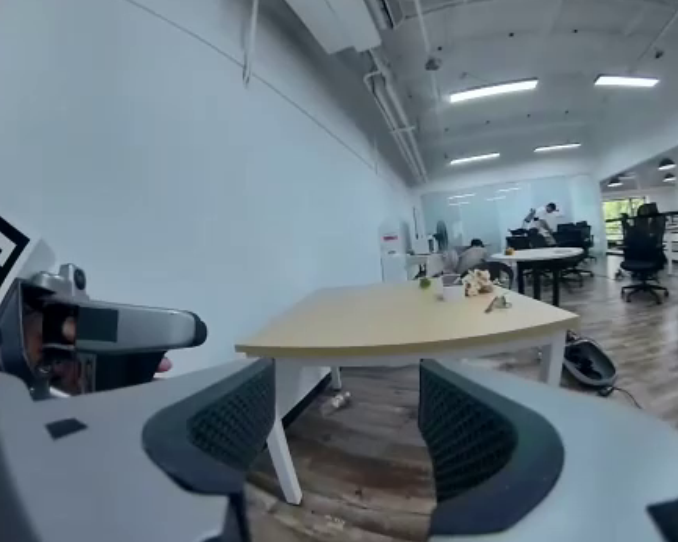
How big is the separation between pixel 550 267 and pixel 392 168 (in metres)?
3.53

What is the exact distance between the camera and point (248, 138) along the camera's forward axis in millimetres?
1149

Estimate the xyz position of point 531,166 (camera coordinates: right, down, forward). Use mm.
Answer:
(4536, -2335, 4301)

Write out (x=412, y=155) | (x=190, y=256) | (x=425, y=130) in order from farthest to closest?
(x=425, y=130) > (x=412, y=155) > (x=190, y=256)

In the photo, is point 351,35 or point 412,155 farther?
point 412,155

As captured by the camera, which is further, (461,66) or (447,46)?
(461,66)

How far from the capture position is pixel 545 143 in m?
4.07

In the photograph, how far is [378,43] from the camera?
1595mm

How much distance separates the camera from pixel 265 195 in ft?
4.19

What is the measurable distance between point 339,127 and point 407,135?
6.443 ft

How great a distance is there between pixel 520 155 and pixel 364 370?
5.89 metres

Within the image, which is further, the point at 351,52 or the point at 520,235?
the point at 520,235

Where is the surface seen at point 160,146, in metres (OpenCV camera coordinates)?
(-0.702, -0.470, 0.717)

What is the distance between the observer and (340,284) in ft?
6.79

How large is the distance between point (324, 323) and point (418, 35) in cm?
367.6

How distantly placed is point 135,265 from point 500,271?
3.12 metres

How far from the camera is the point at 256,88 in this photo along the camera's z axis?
3.886ft

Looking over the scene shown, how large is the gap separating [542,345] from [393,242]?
111.06 inches

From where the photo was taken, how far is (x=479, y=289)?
0.96 metres

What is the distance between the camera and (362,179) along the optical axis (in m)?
2.87

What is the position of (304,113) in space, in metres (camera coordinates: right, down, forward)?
(-0.291, -1.304, 1.708)

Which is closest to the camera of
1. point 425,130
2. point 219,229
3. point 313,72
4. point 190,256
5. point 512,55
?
point 190,256

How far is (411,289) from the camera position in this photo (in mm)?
1283
